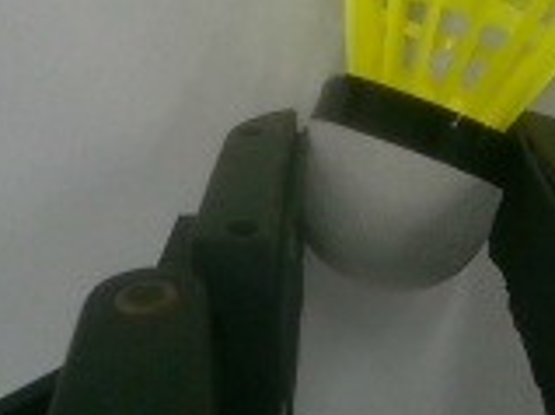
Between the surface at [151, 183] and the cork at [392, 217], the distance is 0.045 meters.
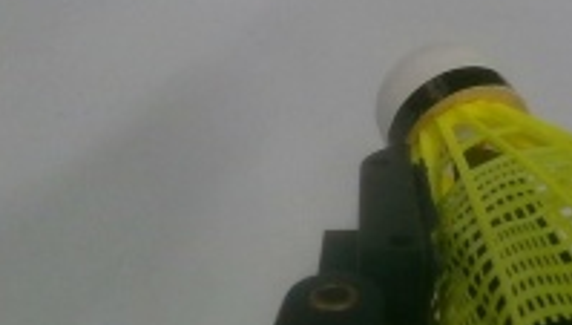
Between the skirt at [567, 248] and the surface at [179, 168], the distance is 0.125 meters.
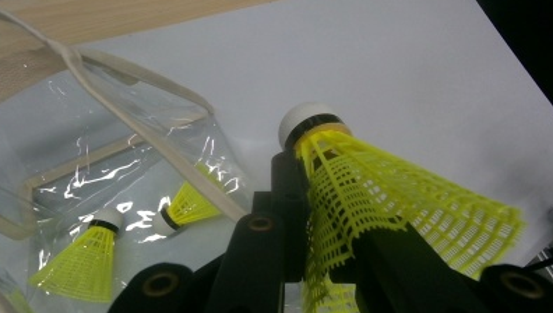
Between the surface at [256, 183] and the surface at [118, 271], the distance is 0.168 meters.
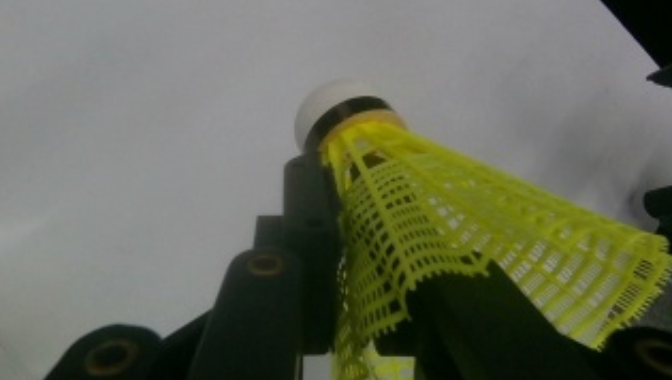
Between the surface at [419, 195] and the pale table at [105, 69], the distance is 0.252 meters.
